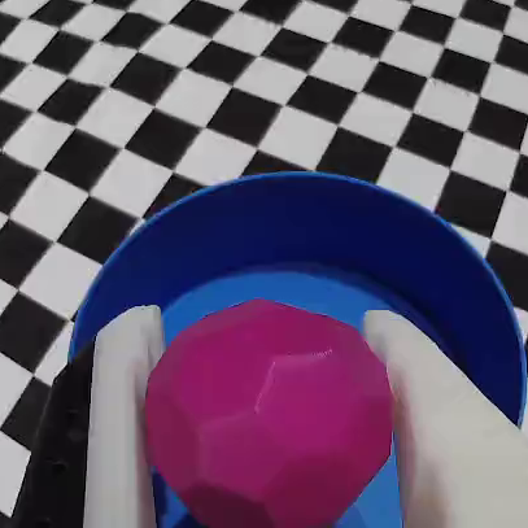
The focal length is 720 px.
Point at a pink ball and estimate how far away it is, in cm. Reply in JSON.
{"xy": [267, 395], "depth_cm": 8.2}
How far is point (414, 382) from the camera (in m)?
0.096
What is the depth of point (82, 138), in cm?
23.1
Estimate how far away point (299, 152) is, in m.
0.230
